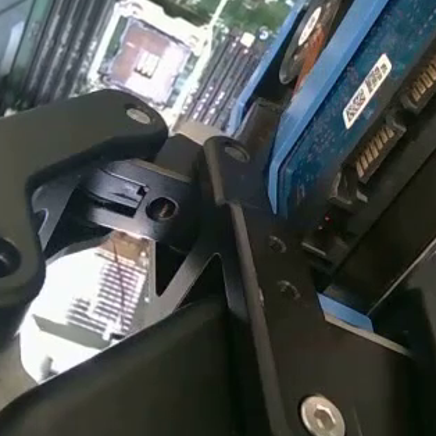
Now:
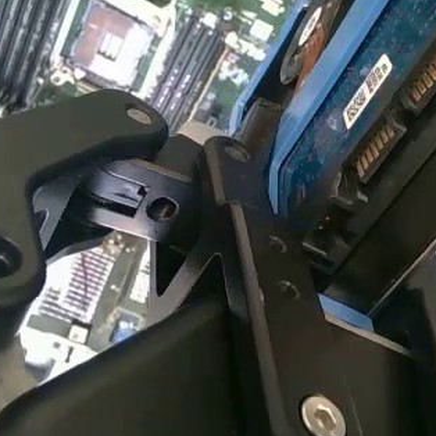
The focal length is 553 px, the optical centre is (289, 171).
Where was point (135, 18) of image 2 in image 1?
[172, 37]
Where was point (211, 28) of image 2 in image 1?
[247, 47]
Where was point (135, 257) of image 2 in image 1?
hidden
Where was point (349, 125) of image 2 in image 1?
moved
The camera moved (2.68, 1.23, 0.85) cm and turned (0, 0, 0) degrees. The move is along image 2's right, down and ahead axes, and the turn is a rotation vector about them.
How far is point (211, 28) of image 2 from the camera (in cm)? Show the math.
Same point in image 1: (247, 47)
Lens distortion: small
Corrected for the turn = (247, 47) rotated by (0, 0, 0) degrees = (247, 47)
Disparity in x = 247 - 211 = 36 px
Pixels from centre = 247 - 289 = -42 px
Depth = (focal length × move right - pixels from centre × move ahead) / disparity = (553 × 2.68 - (-42) × 0.85) / 36 = (1482.04 - (-35.7)) / 36 = 1517.74 / 36 = 42.2 cm
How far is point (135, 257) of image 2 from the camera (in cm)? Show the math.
Same point in image 1: hidden, so can't triangulate
Estimated depth ≈ 47.6 cm
